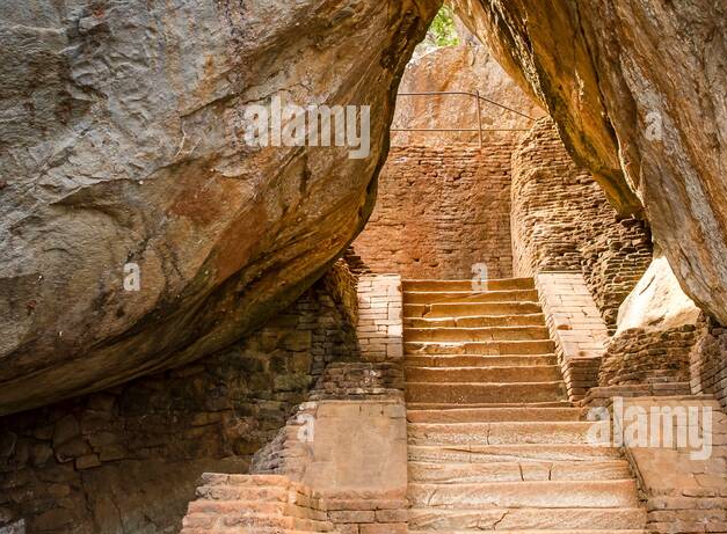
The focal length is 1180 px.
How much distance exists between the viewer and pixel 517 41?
11292 mm

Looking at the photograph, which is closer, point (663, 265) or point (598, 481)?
point (598, 481)

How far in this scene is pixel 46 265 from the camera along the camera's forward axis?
685 centimetres

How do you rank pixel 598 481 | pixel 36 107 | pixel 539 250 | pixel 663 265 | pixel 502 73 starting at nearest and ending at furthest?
pixel 36 107 → pixel 598 481 → pixel 663 265 → pixel 539 250 → pixel 502 73

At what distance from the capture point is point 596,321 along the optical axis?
1079cm

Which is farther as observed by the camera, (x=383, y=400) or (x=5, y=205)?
(x=383, y=400)

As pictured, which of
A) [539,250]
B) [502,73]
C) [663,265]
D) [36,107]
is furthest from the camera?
[502,73]

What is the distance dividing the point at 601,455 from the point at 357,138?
2.99 meters

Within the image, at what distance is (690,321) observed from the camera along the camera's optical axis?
31.4ft

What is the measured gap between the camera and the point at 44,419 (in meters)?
9.22

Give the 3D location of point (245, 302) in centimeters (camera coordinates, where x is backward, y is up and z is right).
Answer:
(-900, -27, -90)

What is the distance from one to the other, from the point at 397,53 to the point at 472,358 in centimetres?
358

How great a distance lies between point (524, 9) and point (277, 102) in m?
3.94

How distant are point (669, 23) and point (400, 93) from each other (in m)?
9.11

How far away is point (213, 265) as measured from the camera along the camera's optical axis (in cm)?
776

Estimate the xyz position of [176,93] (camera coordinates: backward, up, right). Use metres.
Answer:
(-6.77, 1.01, -1.09)

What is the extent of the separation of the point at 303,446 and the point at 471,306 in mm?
3567

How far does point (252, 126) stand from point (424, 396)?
389cm

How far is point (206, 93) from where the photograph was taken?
6861 mm

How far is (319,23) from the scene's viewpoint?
7133 mm

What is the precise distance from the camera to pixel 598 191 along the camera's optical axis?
1356cm

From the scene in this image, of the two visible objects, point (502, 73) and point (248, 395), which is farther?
point (502, 73)

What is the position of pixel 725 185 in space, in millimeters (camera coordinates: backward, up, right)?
(-7882, 541, 2379)
